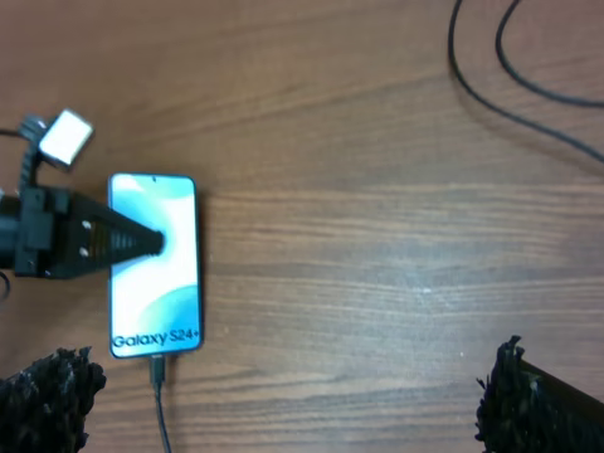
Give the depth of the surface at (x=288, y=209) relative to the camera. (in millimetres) around 389 millimetres
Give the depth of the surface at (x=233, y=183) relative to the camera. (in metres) around 0.412 metres
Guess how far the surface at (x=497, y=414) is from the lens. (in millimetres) around 93 millimetres
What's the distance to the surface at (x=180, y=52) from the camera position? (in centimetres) around 48.9 centimetres
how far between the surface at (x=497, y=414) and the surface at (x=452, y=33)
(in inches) around 16.1 inches
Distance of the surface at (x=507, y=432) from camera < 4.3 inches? yep
